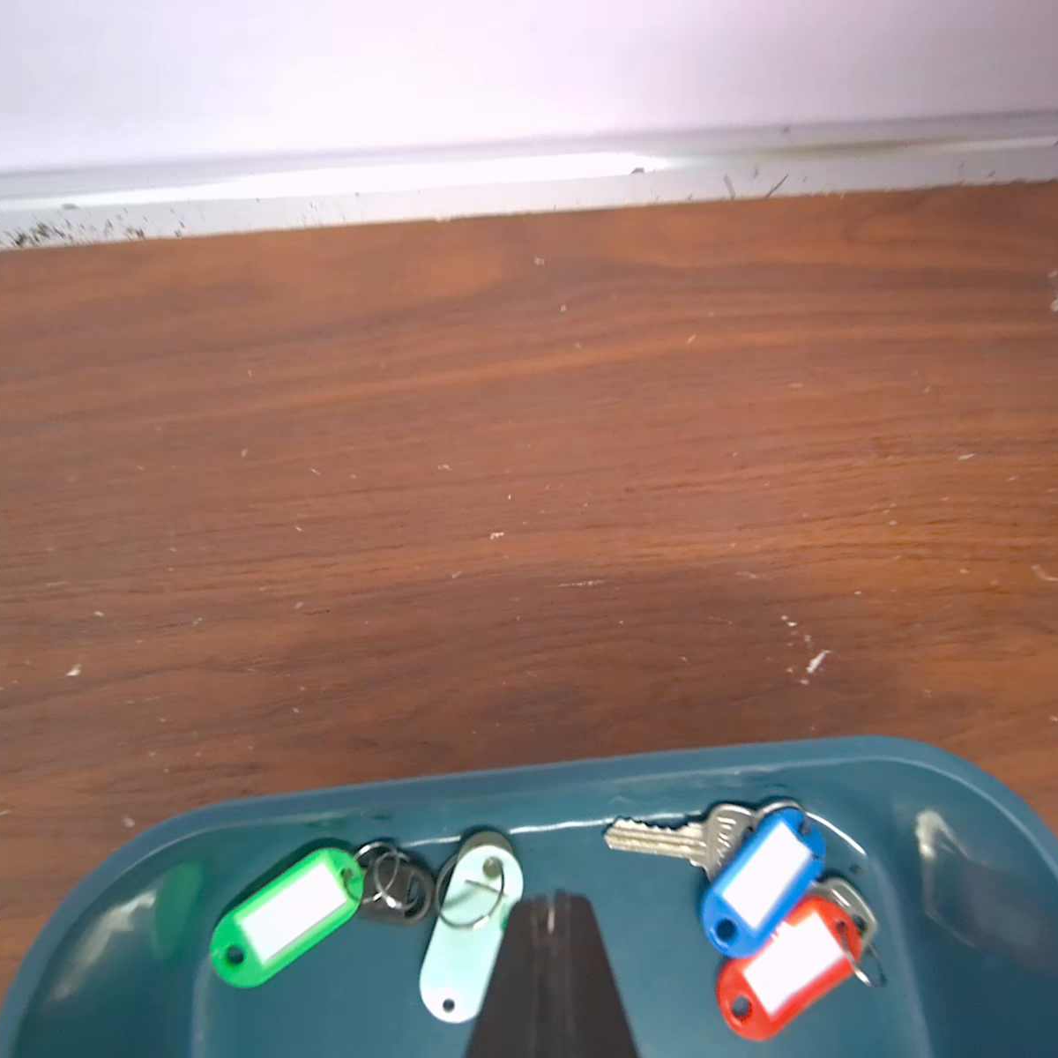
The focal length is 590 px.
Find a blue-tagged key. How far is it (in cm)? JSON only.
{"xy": [773, 868], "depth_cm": 18.3}
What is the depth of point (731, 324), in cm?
25.2
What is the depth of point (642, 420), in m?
0.238
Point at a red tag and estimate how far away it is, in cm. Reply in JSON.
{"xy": [768, 986], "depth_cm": 17.7}
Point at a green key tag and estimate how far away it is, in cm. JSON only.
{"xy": [268, 931], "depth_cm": 17.5}
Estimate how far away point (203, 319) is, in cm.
24.4
